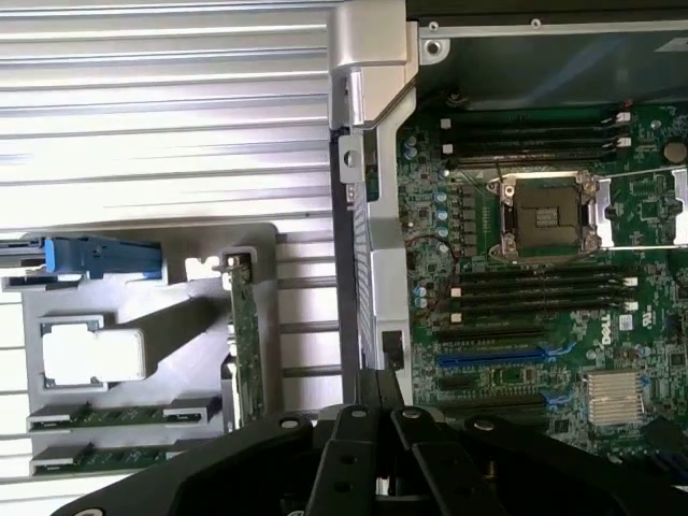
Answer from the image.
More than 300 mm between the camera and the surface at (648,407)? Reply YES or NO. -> YES
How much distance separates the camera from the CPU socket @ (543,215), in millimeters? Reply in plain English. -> The distance between the lens and the CPU socket @ (543,215) is 358 mm.
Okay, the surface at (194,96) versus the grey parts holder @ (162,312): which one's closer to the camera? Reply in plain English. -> Between the surface at (194,96) and the grey parts holder @ (162,312), the lens is nearest to the grey parts holder @ (162,312).
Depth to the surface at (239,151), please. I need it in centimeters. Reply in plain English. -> In this image, the depth of the surface at (239,151) is roughly 37.1 cm.
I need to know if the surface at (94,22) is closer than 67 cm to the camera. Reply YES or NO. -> YES
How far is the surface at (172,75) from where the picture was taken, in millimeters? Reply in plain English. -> The depth of the surface at (172,75) is 368 mm.
